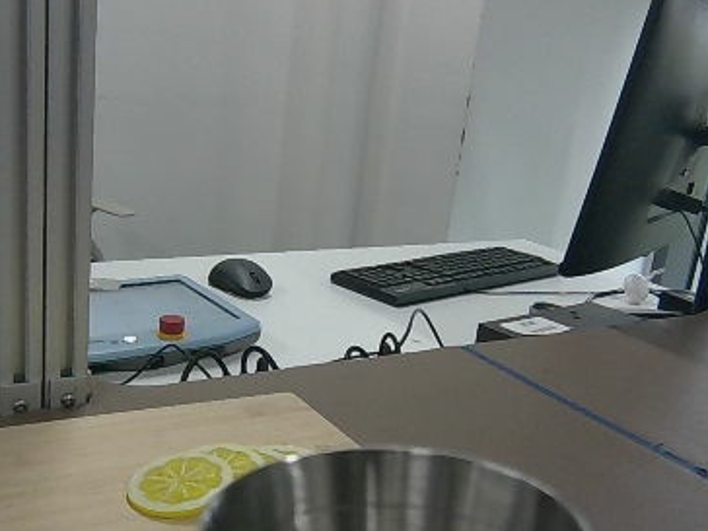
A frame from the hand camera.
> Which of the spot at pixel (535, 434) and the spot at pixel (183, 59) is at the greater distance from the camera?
the spot at pixel (183, 59)
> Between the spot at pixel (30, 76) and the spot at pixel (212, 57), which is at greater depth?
the spot at pixel (212, 57)
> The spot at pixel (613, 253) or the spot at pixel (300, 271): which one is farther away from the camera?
the spot at pixel (300, 271)
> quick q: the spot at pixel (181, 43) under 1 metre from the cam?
no
